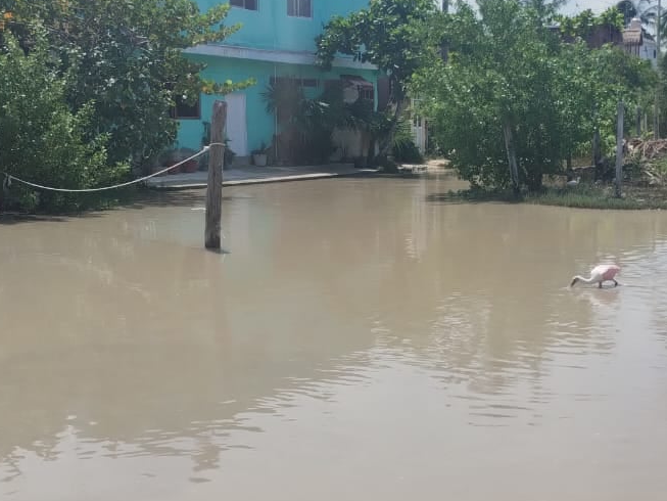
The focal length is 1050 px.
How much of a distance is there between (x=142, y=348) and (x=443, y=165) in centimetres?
2606

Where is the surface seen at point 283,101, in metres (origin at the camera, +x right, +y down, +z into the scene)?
(-1.44, -4.34, 31.05)

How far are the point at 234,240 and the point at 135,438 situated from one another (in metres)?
9.11

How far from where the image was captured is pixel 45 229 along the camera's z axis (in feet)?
53.1

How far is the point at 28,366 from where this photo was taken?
26.0ft

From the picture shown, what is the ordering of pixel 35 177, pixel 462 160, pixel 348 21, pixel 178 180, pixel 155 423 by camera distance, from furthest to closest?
pixel 348 21, pixel 178 180, pixel 462 160, pixel 35 177, pixel 155 423

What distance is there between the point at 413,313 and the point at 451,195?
12717mm

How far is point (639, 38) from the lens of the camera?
203ft

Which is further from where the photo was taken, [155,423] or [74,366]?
[74,366]

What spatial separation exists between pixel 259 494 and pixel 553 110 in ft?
53.7

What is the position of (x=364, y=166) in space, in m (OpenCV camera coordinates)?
(0.94, -2.53, 31.71)

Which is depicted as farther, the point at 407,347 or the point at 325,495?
the point at 407,347

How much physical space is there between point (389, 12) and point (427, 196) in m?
9.58

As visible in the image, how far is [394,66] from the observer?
100ft

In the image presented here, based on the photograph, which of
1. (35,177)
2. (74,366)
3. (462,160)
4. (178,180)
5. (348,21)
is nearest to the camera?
(74,366)

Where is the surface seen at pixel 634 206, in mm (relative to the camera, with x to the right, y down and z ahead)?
(5436, -805, 18666)

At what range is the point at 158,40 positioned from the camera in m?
21.3

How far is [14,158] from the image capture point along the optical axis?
17.5 metres

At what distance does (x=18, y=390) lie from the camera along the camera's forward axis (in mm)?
7294

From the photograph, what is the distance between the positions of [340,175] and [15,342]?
67.7ft

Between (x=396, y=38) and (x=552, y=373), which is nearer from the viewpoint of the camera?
(x=552, y=373)

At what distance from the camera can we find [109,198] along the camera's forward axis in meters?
20.1

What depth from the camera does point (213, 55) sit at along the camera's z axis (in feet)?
92.6
